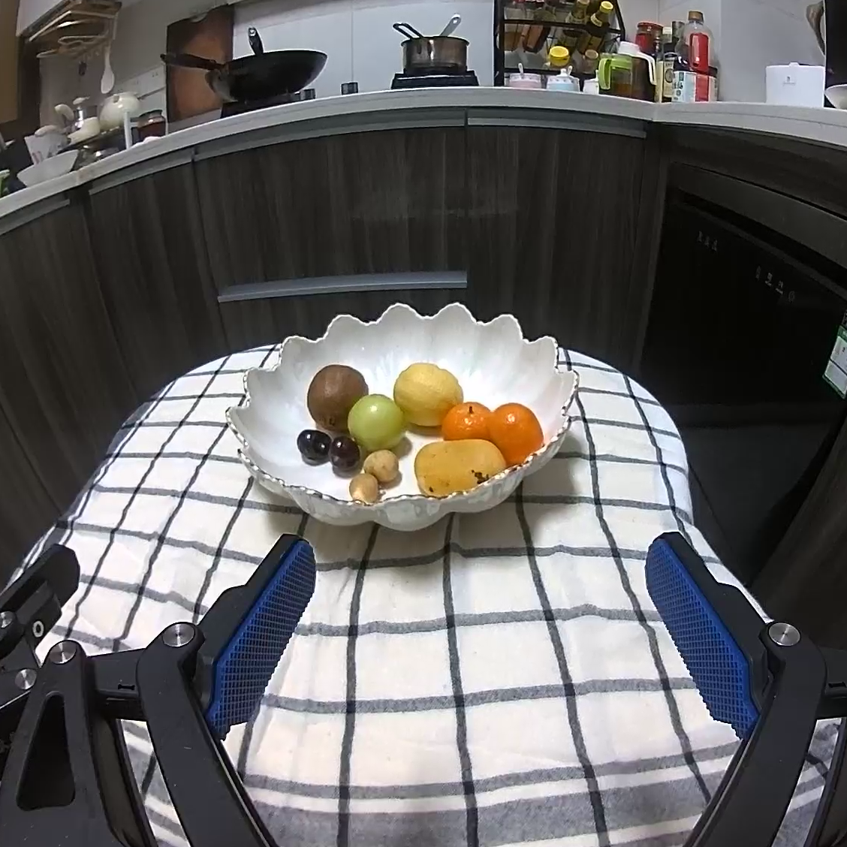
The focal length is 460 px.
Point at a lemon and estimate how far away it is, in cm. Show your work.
Position in the image: (428, 393)
Edge pixels: (399, 373), (447, 413)
Size in the image = sqrt((447 - 399)^2 + (413 - 373)^2) = 62 px
Real size ≈ 5.4 cm
Distance from the camera = focal length * real size / size in the image = 460 * 5.4 / 62 = 40.1 cm
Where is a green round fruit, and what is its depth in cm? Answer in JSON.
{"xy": [377, 420], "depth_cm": 36.0}
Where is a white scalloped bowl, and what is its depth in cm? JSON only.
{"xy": [473, 343], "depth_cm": 47.2}
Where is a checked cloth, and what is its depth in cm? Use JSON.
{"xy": [473, 651], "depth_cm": 24.6}
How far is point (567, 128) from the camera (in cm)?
76.3
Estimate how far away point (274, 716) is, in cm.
19.9
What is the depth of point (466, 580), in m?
0.29
